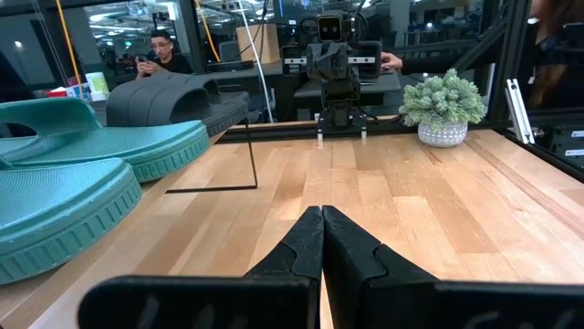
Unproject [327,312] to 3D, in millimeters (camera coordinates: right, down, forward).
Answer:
(30, 132, 270)

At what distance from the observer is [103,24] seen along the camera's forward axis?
317.6 cm

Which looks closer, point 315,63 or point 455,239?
point 455,239

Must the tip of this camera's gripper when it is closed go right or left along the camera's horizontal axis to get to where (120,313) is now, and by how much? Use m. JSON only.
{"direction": "left", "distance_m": 0.031}

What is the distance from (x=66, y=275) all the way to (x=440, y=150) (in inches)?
25.55

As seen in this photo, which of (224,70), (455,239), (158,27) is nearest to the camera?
(455,239)

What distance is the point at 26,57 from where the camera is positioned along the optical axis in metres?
3.272

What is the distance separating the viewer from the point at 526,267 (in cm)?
29.8

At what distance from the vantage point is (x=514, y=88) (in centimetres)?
63.3

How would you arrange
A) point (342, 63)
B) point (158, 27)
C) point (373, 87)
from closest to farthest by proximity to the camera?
point (342, 63) → point (373, 87) → point (158, 27)

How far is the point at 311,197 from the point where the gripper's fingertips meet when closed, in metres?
0.366

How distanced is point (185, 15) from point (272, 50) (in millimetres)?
375

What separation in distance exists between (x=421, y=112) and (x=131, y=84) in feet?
1.659

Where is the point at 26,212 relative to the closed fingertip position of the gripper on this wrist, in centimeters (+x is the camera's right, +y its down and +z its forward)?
(-12.4, 0.0, 1.5)

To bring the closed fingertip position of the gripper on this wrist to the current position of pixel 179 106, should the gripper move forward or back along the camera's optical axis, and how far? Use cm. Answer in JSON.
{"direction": "forward", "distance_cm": 19.3}

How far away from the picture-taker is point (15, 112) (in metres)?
0.243

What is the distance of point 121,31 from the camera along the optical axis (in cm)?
318.0

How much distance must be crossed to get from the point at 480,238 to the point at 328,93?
0.461 meters

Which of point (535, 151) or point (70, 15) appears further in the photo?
point (70, 15)

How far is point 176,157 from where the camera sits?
8.70 inches

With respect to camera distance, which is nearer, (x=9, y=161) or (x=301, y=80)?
(x=9, y=161)

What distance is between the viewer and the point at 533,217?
37.4 cm

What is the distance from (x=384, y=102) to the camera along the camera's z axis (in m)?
0.967

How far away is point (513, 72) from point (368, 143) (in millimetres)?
341

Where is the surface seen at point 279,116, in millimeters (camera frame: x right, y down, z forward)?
(-56, -188, 1088)

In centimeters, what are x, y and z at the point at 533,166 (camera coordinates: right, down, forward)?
(40.6, -0.2, 49.8)

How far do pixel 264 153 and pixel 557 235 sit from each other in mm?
525
